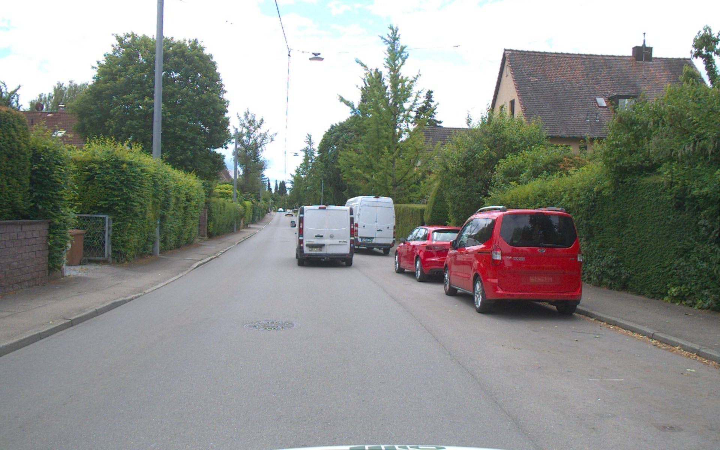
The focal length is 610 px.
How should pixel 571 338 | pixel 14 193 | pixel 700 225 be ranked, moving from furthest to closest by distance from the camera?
pixel 14 193 > pixel 700 225 > pixel 571 338

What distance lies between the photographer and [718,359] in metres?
6.88

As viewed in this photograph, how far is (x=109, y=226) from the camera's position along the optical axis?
16.9 m

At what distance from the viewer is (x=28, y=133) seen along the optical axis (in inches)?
467

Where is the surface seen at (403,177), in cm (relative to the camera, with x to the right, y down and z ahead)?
(291, -327, 4695)

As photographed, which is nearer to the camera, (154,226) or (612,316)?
(612,316)

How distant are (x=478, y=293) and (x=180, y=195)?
642 inches

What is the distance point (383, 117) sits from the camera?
46258 mm

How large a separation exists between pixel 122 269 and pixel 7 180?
5068 mm

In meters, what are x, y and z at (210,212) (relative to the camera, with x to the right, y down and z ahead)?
(-9.50, -0.50, 37.04)

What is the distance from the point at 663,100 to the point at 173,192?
16.0 metres

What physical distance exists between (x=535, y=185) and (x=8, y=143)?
12332mm

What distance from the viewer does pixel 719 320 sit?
893cm

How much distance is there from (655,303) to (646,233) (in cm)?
144

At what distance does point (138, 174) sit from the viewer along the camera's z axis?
57.1 ft

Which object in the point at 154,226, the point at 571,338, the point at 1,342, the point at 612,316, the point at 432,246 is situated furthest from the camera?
the point at 154,226

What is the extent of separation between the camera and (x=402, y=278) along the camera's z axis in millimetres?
16051

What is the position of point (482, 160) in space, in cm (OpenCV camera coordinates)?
(471, -236, 2453)

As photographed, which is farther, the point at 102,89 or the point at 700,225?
the point at 102,89

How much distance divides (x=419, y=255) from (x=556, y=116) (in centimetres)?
2094

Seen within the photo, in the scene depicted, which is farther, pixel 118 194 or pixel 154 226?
pixel 154 226

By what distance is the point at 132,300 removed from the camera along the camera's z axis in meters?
11.4

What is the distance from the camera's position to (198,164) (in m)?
35.1
